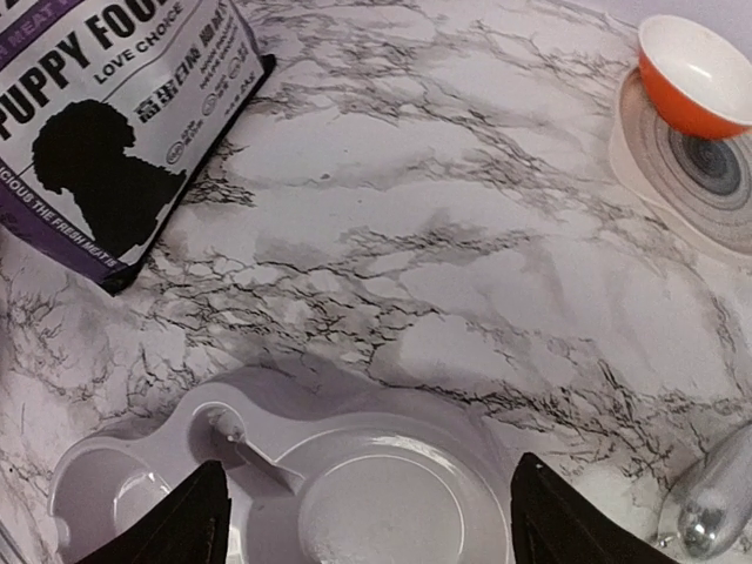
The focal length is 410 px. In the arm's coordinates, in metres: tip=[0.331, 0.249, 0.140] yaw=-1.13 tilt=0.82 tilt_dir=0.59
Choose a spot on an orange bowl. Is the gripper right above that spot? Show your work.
Orange bowl: at (679, 64)
Going straight down, the gripper lands at: (403, 451)
Offset right in the picture: about 0.243 m
Offset up in the picture: about 0.255 m
Picture right, in the arm's axes = (cos(yaw), sin(yaw)) = (cos(-1.13), sin(-1.13)) = (0.427, -0.904)
Picture up, in the arm's axes = (-sin(yaw), cos(yaw)) = (0.904, 0.427)
Move = offset right * picture right + offset up * picture up = 0.243 * (0.427, -0.904) + 0.255 * (0.904, 0.427) = (0.334, -0.111) m
Goal = tip + move = (0.331, 0.249) + (0.334, -0.111) = (0.665, 0.138) m
Length of the move = sqrt(0.334^2 + (-0.111)^2) = 0.352 m
Lined up (within 0.02 m)? 0.352 >= 0.02, so no
